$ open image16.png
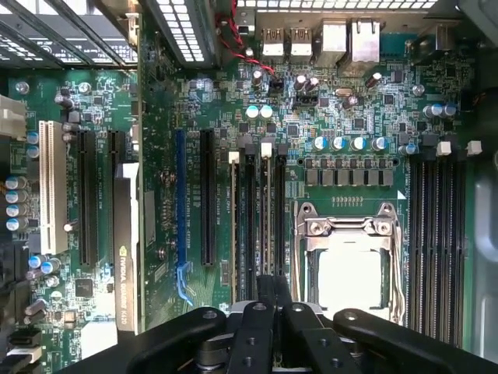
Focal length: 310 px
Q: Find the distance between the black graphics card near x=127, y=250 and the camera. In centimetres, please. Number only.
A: 14.1
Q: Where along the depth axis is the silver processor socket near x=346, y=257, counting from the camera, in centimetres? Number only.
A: 20.7
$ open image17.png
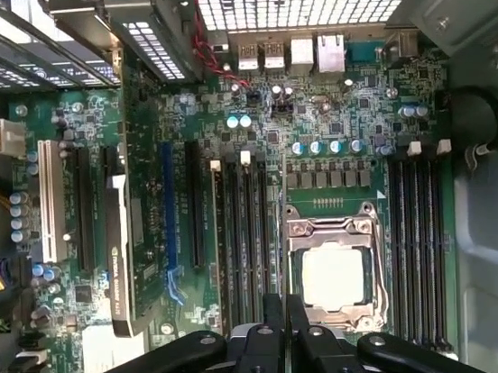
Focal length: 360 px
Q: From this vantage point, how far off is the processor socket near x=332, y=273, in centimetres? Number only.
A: 24.8
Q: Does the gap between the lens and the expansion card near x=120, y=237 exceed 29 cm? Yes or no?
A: no
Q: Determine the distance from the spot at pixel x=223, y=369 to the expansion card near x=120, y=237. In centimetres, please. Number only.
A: 11.6
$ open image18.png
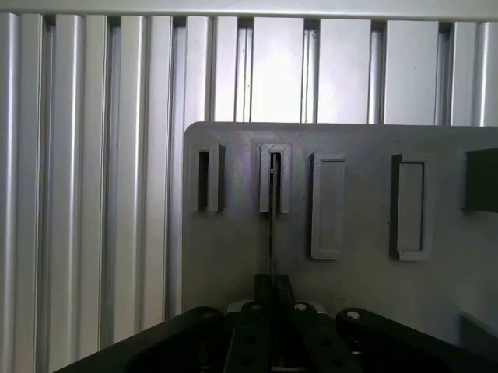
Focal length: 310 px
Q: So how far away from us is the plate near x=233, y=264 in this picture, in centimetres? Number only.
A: 17.6
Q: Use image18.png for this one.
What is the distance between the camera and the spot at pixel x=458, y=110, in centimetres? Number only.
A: 18.0
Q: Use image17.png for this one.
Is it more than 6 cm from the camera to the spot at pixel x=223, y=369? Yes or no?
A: yes
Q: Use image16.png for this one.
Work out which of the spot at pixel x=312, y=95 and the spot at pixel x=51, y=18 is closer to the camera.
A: spot at pixel x=51, y=18
